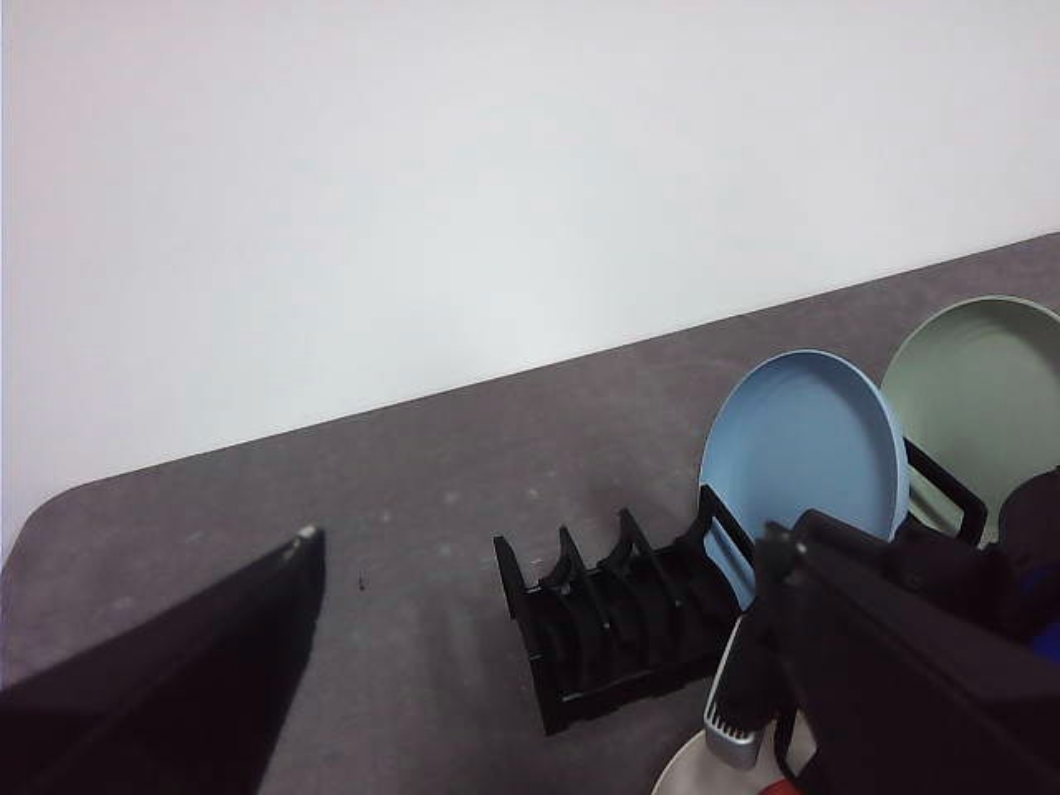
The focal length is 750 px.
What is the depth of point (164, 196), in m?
0.734
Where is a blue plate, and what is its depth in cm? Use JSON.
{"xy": [804, 438], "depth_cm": 56.6}
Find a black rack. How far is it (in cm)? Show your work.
Pixel: (623, 630)
Endpoints: (619, 532), (660, 694)
Size in the image = √((660 − 619)² + (694 − 532)²) = 167 px
Actual size ≈ 12.7 cm
Depth = focal length × actual size ÷ size in the image = 750 × 12.7 ÷ 167 = 57.0 cm
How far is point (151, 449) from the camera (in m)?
0.853
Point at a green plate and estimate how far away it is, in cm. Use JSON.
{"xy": [973, 380], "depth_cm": 59.4}
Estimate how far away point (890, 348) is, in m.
0.845
